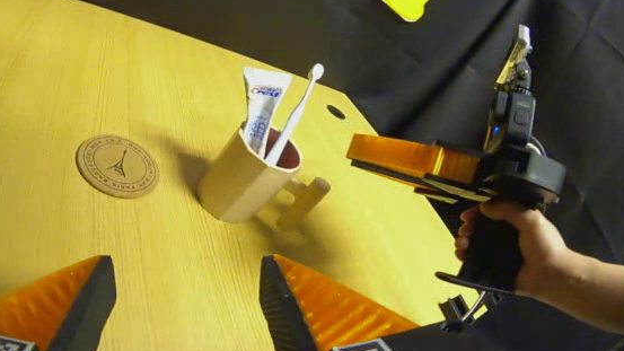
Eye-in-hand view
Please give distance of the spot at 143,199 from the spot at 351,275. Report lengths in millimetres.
279 mm
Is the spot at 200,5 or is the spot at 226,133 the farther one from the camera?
The spot at 200,5
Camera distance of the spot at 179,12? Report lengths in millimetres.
583 mm
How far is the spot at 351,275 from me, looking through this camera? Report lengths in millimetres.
455 mm
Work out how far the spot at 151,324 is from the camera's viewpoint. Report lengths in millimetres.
248 mm
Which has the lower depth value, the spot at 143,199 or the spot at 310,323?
The spot at 310,323
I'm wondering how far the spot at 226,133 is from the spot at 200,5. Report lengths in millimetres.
316 mm
